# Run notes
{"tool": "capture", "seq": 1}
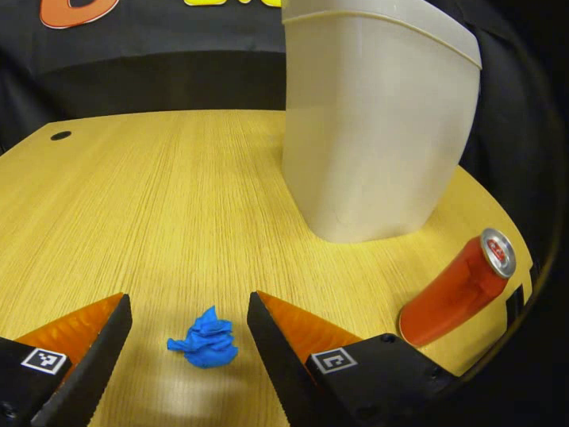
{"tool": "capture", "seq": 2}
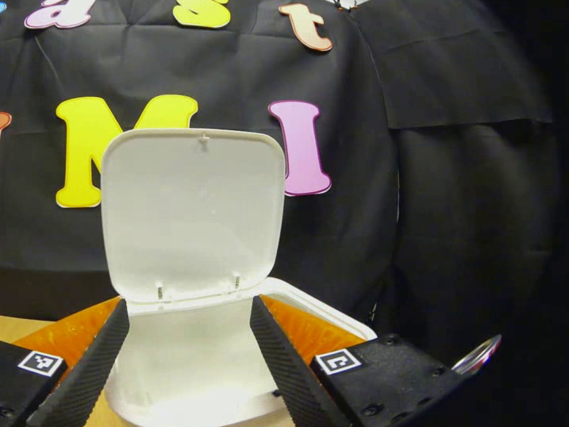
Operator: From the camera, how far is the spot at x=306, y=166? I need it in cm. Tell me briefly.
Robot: It's roughly 68 cm from the lens.
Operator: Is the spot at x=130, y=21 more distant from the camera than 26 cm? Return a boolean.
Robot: True
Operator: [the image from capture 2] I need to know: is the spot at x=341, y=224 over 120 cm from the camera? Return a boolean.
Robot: False
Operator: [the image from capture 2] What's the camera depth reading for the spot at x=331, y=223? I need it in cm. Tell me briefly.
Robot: Looks like 72 cm.
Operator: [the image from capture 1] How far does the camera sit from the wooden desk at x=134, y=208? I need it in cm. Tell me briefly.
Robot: Maybe 25 cm.
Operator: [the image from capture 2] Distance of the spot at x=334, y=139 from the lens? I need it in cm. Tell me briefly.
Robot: Estimated at 70 cm.
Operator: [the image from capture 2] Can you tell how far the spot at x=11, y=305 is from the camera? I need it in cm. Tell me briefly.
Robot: The spot at x=11, y=305 sits about 29 cm away.
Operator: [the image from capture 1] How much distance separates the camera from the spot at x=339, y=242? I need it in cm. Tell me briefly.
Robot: The depth is 27 cm.
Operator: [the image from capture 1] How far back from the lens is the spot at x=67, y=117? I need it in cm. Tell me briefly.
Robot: It's about 44 cm away.
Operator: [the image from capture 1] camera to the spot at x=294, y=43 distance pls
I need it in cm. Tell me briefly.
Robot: About 21 cm from the camera.
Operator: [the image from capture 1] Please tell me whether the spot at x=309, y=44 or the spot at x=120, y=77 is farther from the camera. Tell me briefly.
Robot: That's the spot at x=120, y=77.
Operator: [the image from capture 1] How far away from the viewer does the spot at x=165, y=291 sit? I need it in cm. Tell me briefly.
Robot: Somewhere near 18 cm.
